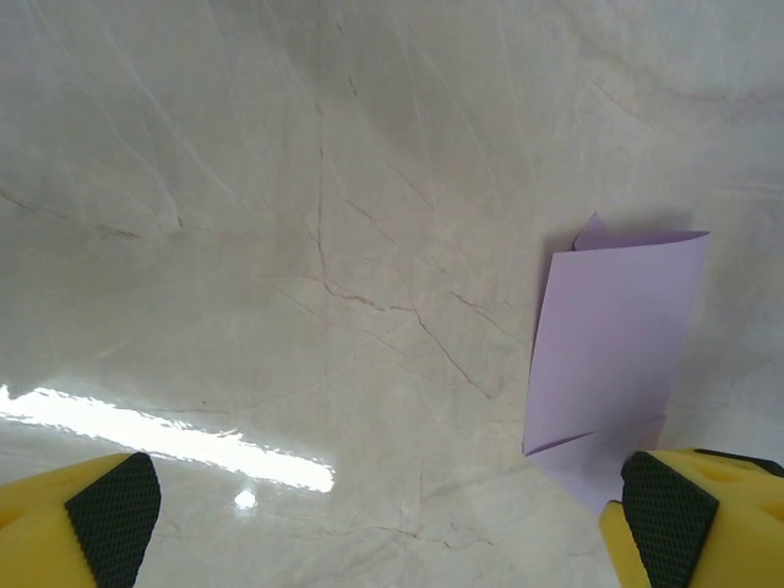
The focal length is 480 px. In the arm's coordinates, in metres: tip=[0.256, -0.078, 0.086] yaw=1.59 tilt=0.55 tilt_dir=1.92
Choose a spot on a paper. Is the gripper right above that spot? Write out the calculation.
Paper: at (621, 293)
Where the gripper would land: (275, 353)
Error right in the picture ≈ 0.166 m
Error up in the picture ≈ -0.003 m
Picture right, in the arm's axes = (cos(yaw), sin(yaw)) = (cos(1.59), sin(1.59)) = (-0.019, 1.000)
Picture up, in the arm's axes = (-sin(yaw), cos(yaw)) = (-1.000, -0.019)
Move = error right * picture right + error up * picture up = 0.166 * (-0.019, 1.000) + (-0.003) * (-1.000, -0.019) = (0.000, 0.166) m
Goal = tip + move = (0.256, -0.078) + (0.000, 0.166) = (0.256, 0.088) m
Distance to move = sqrt(0.000^2 + 0.166^2) = 0.166 m
Lined up (within 0.02 m)? 0.166 >= 0.02, so no
